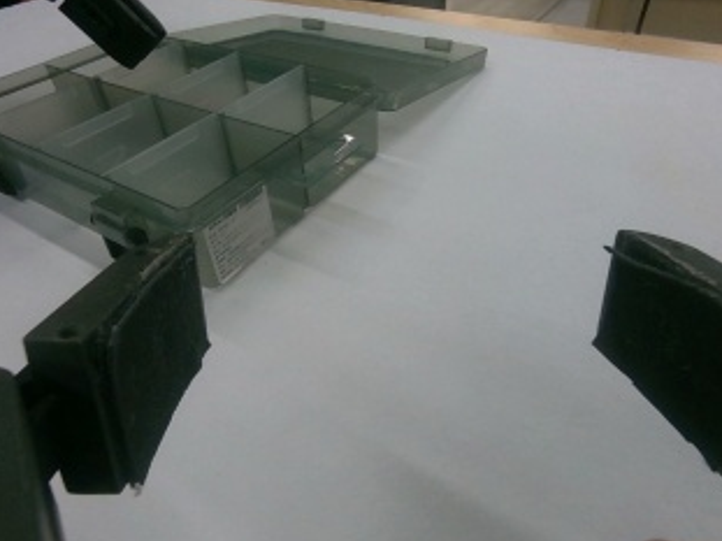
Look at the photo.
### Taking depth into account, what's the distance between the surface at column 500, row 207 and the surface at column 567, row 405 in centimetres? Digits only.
10.6

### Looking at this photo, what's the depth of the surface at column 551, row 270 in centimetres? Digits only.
20.5

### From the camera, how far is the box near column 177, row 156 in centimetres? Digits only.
22.0

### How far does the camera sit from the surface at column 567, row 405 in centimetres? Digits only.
15.9

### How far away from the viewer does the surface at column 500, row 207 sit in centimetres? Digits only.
23.7

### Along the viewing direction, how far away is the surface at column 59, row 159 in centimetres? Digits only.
20.7

